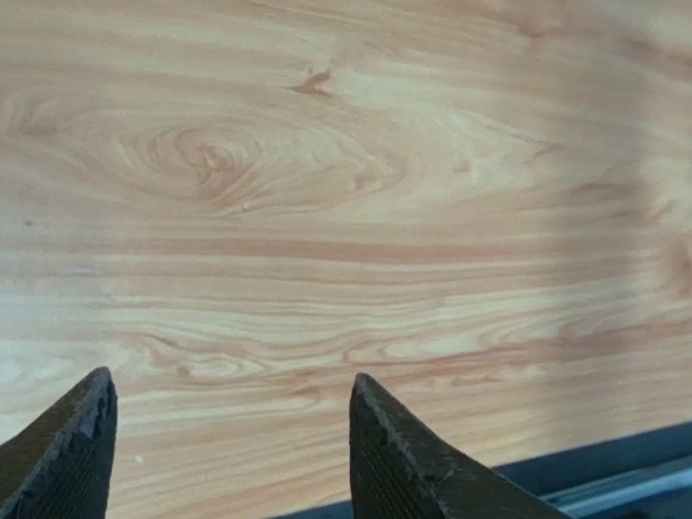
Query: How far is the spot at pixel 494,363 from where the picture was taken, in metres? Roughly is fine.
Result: about 0.50 m
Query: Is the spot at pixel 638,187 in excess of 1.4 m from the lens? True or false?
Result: false
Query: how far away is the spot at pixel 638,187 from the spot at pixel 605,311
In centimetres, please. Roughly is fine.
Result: about 8 cm
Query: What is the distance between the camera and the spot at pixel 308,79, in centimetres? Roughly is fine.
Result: about 39 cm
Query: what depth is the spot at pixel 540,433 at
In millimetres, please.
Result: about 533 mm
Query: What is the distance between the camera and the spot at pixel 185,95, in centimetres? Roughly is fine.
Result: about 35 cm
